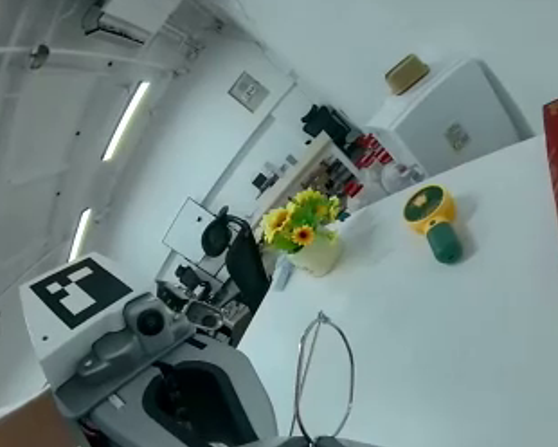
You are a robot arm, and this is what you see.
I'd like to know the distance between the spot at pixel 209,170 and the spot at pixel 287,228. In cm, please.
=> 520.5 cm or so.
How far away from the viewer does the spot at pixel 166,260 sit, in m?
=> Maybe 6.049 m.
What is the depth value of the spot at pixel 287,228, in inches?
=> The depth is 21.5 in.
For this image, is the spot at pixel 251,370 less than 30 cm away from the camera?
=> Yep
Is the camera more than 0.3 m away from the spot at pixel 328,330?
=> Yep
